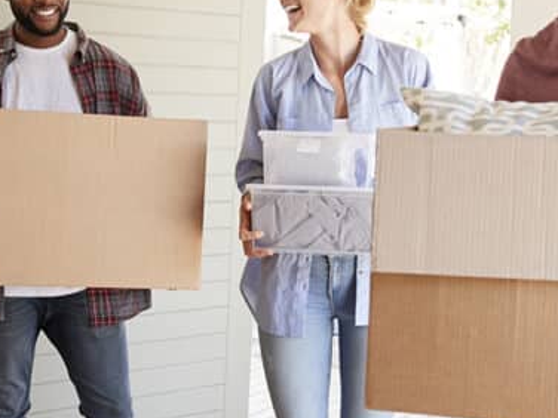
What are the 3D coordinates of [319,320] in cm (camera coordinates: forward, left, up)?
(277, -8, -23)

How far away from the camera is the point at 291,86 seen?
285 centimetres

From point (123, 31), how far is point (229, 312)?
0.93 m

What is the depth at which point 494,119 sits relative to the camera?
166cm

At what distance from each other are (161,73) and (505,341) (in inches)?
100

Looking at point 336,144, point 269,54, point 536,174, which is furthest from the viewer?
point 269,54

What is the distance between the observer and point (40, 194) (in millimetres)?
2793

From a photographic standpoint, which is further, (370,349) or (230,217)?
(230,217)

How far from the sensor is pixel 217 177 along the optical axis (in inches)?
162

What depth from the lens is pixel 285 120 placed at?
284 cm

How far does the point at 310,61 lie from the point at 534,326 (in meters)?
1.36

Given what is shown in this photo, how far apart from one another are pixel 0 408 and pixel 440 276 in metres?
1.67

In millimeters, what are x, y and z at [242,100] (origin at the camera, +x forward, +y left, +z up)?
(4186, 113, 335)

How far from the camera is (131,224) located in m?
2.82

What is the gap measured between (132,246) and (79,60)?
18.9 inches

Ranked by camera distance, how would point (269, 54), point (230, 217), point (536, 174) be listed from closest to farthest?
point (536, 174), point (230, 217), point (269, 54)

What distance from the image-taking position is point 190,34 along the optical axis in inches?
160

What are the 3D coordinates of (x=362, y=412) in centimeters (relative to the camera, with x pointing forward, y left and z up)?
(281, -17, -42)

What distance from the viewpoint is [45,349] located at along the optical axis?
3818mm

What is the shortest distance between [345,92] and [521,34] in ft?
2.90

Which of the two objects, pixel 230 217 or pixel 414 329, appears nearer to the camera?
pixel 414 329

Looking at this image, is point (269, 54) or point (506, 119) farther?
point (269, 54)

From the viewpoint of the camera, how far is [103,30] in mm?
3907
